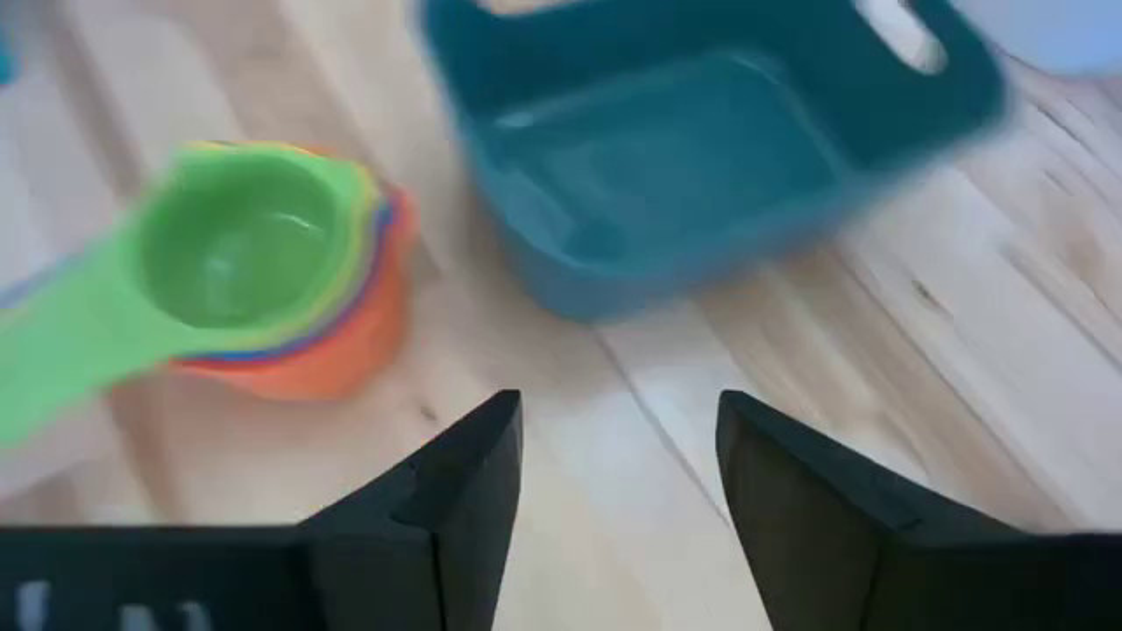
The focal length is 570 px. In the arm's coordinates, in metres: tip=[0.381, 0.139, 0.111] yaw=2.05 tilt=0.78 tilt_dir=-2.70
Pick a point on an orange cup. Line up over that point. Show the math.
Orange cup: at (325, 370)
Where the gripper would land: (586, 493)
Offset right in the picture ≈ -0.085 m
Offset up in the picture ≈ 0.031 m
Picture right, in the arm's axes = (cos(yaw), sin(yaw)) = (cos(2.05), sin(2.05)) = (-0.461, 0.887)
Picture up, in the arm's axes = (-sin(yaw), cos(yaw)) = (-0.887, -0.461)
Move = offset right * picture right + offset up * picture up = -0.085 * (-0.461, 0.887) + 0.031 * (-0.887, -0.461) = (0.012, -0.090) m
Target = tip + move = (0.381, 0.139) + (0.012, -0.090) = (0.393, 0.049) m
Length of the move = sqrt(0.012^2 + (-0.090)^2) = 0.091 m
Already lined up (within 0.02 m)? 0.091 >= 0.02, so no
